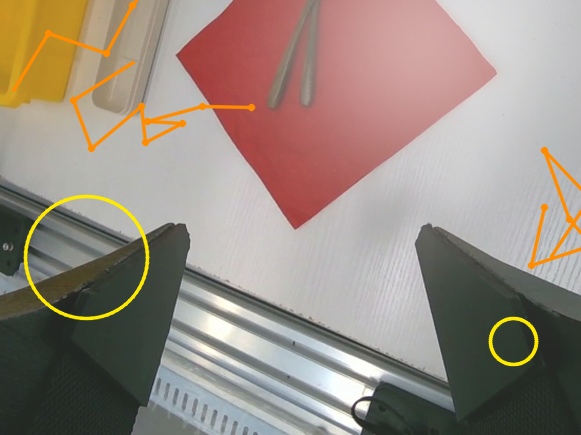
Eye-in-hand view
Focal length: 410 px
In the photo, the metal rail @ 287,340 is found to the left of the gripper.
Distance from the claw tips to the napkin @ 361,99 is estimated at 0.201 m.
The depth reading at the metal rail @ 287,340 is 0.352 m.
